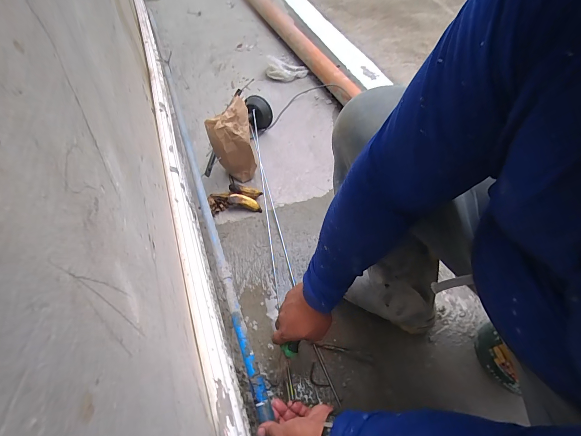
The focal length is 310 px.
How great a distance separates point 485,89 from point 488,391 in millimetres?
683

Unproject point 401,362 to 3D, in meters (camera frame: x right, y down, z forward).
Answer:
(0.245, 0.319, 0.679)

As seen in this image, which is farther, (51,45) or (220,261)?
(220,261)

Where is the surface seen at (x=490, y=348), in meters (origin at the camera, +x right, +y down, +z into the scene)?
(0.420, 0.274, 0.645)

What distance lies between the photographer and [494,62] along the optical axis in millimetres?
195

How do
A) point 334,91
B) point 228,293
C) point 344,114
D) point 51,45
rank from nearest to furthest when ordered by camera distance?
point 51,45 < point 344,114 < point 228,293 < point 334,91

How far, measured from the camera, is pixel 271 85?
1.296 meters

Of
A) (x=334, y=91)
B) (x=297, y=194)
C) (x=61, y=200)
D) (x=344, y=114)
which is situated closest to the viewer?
(x=61, y=200)

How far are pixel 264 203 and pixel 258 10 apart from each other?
1258 millimetres

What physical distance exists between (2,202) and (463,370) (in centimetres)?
81.4

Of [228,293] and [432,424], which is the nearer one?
[432,424]

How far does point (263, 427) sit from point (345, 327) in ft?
0.933

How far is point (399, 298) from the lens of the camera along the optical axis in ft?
2.077

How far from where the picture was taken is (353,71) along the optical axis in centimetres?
146.4

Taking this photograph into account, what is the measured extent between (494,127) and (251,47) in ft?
5.097

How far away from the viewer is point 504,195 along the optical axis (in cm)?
23.3

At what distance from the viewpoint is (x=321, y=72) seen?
1.302 metres

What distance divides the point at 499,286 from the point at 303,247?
0.556 metres

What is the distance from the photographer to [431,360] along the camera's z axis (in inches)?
26.96

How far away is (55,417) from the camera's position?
9.0 centimetres

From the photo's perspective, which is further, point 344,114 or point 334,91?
point 334,91

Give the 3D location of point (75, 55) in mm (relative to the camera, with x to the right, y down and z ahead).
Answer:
(-152, -115, 217)

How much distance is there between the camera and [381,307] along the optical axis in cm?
66.2
